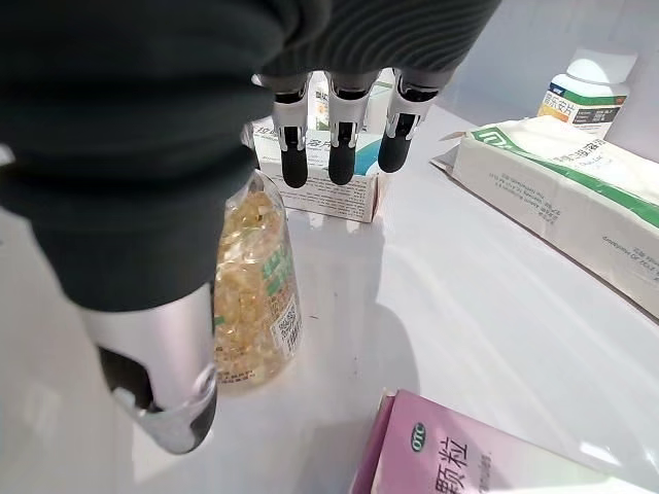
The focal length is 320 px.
Point [255, 227] or point [285, 362], farther from camera?
=> Point [285, 362].
Find the real distance, not the image one, between point [351, 151] and point [257, 360]. No need to be exact.
=> Approx. 10 centimeters.
Point [351, 151] is how far from the camera? No need to be exact.
=> Approx. 15 centimeters.
How far off is point [287, 320] from whoever took this picture? No need to be exact.
=> Approx. 12 centimeters.
Give the depth of point [257, 360] relative to the camera. No need to be exact.
=> Approx. 12 centimeters.
